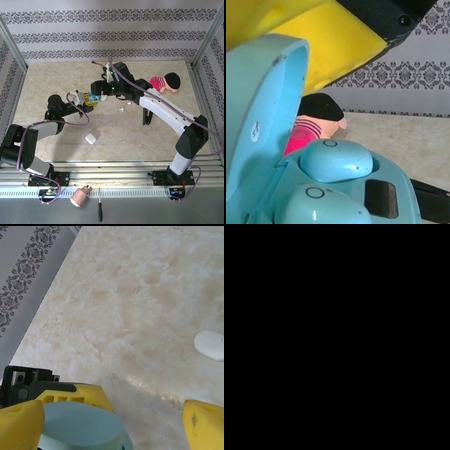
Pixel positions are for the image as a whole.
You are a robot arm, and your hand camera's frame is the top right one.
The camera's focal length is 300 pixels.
**Question:** Is the spot at (329, 70) nearer than 25 cm to the camera or not? Yes or no?
**Answer:** yes

**Question:** In three-dimensional space, how far apart are the spot at (269, 213) and the spot at (376, 78), in cm?
**Answer:** 75 cm

**Question:** Has the spot at (376, 78) got more than 30 cm of space between it and the camera? Yes or no?
**Answer:** yes

**Question:** How far away does the spot at (374, 140) sit from the point where this was shot, in cm?
**Answer:** 60 cm

**Question:** For this photo, is the spot at (335, 27) or the spot at (269, 213) closer to the camera?
**Answer:** the spot at (269, 213)

**Question:** Estimate depth: the spot at (302, 175). (Unit: cm)
**Answer:** 8 cm

